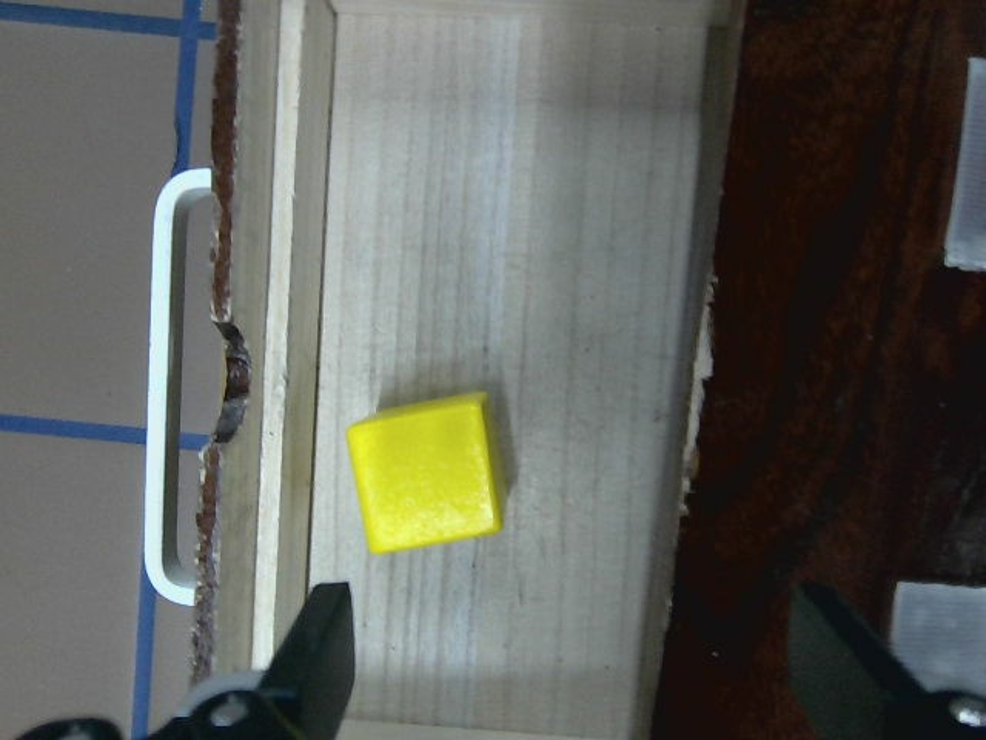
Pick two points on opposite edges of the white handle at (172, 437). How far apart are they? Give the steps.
Physical span ≈ 15.8 cm
Edge pixels: (166, 596), (183, 173)
Apparent span = sqrt((183 - 166)^2 + (596 - 173)^2) = 423 px
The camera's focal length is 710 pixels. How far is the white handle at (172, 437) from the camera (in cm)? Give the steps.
Depth = focal length * physical span / apparent span = 710 * 15.8 / 423 = 26.5 cm
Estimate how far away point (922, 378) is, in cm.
21.3
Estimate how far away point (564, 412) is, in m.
0.30
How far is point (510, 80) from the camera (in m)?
0.29
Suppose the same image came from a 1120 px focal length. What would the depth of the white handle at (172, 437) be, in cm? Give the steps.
Depth = focal length * physical span / apparent span = 1120 * 15.8 / 423 = 41.8 cm
